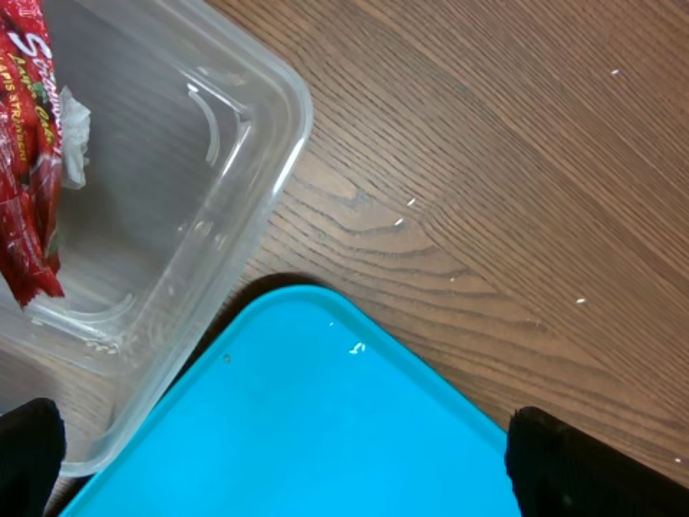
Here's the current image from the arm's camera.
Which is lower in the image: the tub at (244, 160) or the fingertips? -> the fingertips
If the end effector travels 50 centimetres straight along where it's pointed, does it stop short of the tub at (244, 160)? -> no
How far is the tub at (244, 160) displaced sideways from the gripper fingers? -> left 1.0 inches
